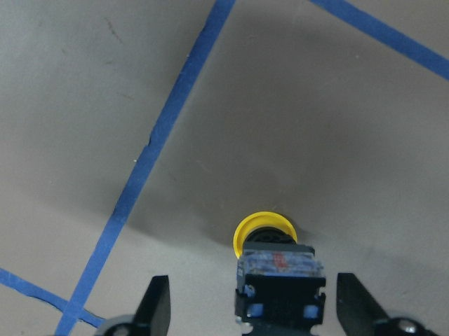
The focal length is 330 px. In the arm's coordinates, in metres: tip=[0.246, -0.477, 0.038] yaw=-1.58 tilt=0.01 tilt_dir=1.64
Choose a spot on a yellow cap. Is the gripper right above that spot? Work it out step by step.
Yellow cap: pixel (261, 220)
Spot straight below the gripper: (251, 285)
Gap right in the picture ≈ 0.009 m
Gap up in the picture ≈ 0.022 m
Picture right, in the arm's axes = (cos(yaw), sin(yaw)) = (cos(-1.58), sin(-1.58)) = (-0.009, -1.000)
Picture up, in the arm's axes = (-sin(yaw), cos(yaw)) = (1.000, -0.009)
Move = gap right × picture right + gap up × picture up = 0.009 × (-0.009, -1.000) + 0.022 × (1.000, -0.009) = (0.022, -0.009) m
Goal = tip + move = (0.246, -0.477) + (0.022, -0.009) = (0.268, -0.486) m
Length of the move = √(0.022² + (-0.009)²) = 0.024 m
Lined up (within 0.02 m)? 0.024 ≥ 0.02, so no
